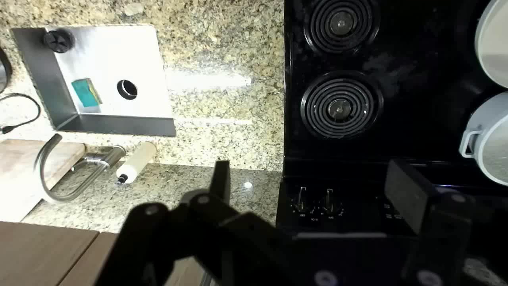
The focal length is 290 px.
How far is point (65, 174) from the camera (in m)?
1.007
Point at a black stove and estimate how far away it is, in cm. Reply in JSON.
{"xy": [397, 80], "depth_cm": 76.4}
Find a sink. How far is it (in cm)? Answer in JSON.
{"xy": [106, 71], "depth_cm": 95.0}
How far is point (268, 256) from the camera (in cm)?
7.9
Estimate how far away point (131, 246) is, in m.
0.088
